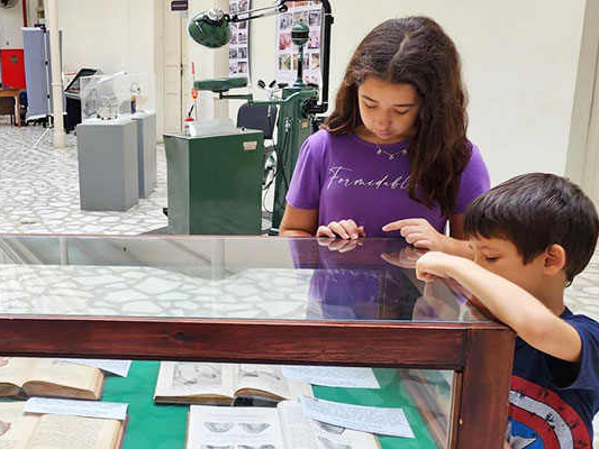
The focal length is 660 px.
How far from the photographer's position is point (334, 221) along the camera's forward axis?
145 cm

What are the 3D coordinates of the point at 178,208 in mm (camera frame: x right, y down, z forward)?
(-767, -103, 4175)

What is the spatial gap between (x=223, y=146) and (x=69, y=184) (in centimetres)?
333

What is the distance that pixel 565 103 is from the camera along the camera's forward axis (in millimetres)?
4583

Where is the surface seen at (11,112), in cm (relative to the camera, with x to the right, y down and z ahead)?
(-608, -237, 1404)

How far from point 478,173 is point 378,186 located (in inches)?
8.5

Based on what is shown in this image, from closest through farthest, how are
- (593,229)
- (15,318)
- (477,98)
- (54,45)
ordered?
(15,318)
(593,229)
(477,98)
(54,45)

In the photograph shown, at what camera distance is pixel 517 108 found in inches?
193

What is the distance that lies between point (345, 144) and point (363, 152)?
1.8 inches

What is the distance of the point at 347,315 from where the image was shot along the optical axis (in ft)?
2.61

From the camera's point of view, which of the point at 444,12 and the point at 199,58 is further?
the point at 199,58

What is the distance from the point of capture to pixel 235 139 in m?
4.19

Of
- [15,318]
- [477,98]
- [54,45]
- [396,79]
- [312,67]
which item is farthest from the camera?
[54,45]

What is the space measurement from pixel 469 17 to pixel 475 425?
4944 millimetres

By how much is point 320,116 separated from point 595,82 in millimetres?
2063

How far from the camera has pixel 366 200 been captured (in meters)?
1.43

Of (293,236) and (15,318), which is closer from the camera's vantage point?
(15,318)

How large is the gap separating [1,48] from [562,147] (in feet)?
46.2

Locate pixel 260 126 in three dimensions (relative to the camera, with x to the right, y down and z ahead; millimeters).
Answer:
(-387, -970, 6491)

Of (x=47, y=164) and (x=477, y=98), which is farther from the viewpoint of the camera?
(x=47, y=164)

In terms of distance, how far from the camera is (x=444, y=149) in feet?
4.43

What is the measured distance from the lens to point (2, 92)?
44.7 ft

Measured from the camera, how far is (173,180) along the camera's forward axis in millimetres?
4180
